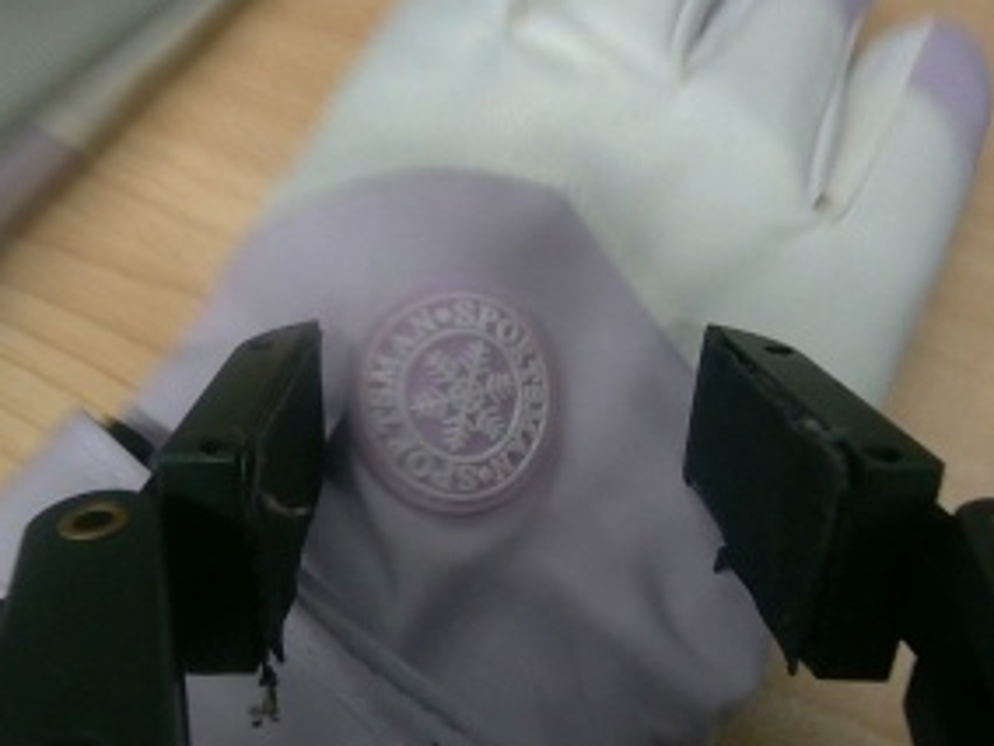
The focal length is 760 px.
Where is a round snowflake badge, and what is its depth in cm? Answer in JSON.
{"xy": [456, 394], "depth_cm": 11.9}
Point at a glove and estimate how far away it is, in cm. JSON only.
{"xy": [617, 166], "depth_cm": 15.3}
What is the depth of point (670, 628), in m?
0.099
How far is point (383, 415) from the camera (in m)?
0.118
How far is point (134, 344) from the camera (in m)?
0.152
